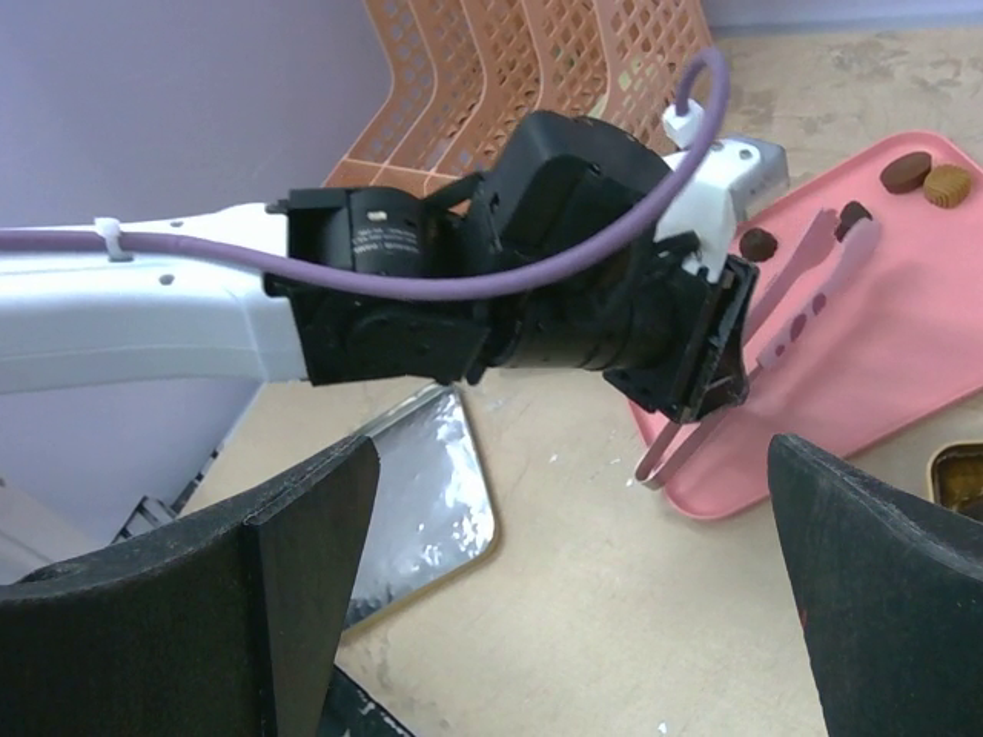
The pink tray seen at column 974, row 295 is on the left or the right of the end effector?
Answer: right
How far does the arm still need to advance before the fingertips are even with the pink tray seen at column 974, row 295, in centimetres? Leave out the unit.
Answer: 24.0
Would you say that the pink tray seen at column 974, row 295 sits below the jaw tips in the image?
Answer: no
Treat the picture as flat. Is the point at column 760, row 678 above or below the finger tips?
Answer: below
